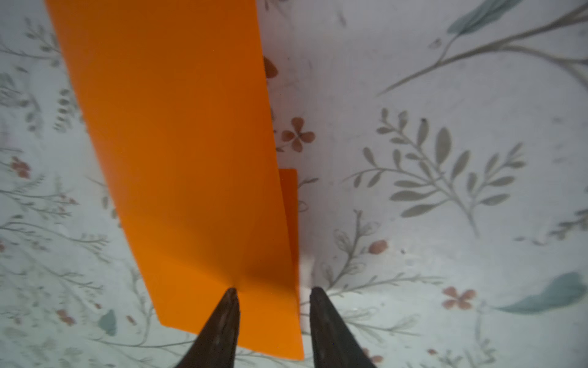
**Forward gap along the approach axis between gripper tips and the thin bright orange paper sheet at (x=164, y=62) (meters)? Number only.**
0.029

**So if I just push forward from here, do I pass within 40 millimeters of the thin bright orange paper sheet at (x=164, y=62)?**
No.

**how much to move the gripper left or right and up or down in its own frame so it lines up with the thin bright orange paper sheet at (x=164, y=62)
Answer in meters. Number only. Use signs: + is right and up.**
-0.042, 0.091

